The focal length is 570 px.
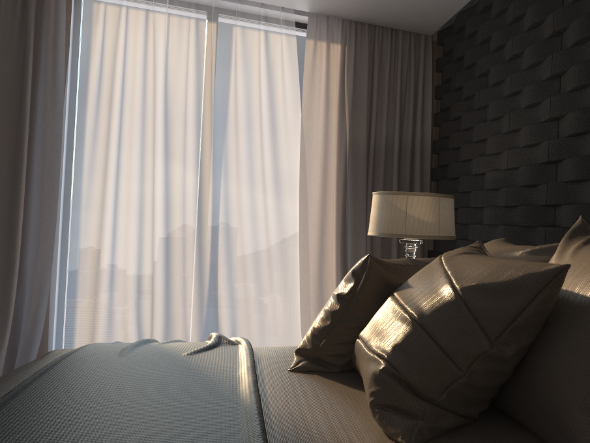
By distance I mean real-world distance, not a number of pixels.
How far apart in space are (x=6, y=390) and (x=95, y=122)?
2264 mm

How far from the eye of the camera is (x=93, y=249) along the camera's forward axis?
142 inches

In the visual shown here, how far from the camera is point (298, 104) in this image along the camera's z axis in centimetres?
397

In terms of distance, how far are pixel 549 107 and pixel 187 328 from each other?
2578mm

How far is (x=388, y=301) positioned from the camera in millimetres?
1486

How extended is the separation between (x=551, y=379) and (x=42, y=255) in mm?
3047

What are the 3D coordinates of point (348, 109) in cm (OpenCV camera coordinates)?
(37, -78, 397)

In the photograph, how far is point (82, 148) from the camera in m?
3.63

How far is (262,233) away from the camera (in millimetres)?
3897

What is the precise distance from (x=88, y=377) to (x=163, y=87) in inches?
98.4

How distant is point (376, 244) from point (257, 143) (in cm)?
109

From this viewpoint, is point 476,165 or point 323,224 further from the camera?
point 323,224

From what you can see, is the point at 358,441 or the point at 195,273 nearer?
the point at 358,441

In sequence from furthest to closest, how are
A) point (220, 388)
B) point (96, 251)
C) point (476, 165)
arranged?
point (96, 251) > point (476, 165) > point (220, 388)

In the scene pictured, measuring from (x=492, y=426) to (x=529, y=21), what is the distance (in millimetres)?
2161

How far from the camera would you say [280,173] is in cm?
393

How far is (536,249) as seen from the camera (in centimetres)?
167

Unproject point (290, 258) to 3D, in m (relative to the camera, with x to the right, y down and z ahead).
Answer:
(-0.03, 0.25, 3.97)

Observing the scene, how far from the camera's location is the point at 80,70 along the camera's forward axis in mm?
3598

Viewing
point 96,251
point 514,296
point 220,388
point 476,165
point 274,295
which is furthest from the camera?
point 274,295

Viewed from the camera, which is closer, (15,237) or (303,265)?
(15,237)

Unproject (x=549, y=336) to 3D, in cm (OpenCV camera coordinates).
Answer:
(56, 25, 121)

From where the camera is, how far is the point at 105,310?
3.72 metres
